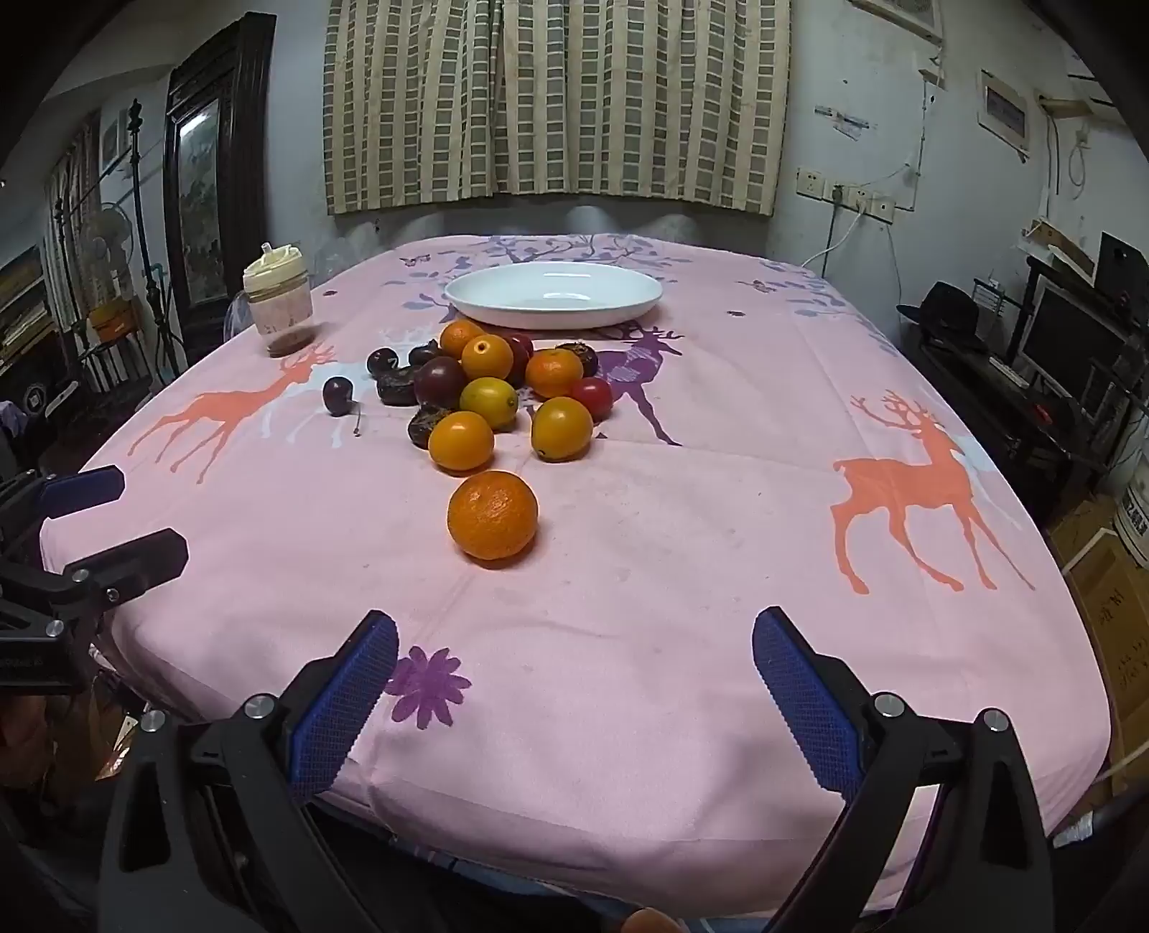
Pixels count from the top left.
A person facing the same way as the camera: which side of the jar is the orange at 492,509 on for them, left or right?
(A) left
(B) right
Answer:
B
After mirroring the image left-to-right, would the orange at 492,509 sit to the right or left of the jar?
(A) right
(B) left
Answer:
B
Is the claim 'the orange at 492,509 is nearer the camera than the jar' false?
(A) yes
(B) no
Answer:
B
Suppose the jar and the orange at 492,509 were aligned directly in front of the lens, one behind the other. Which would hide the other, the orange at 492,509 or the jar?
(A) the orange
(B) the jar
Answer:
A
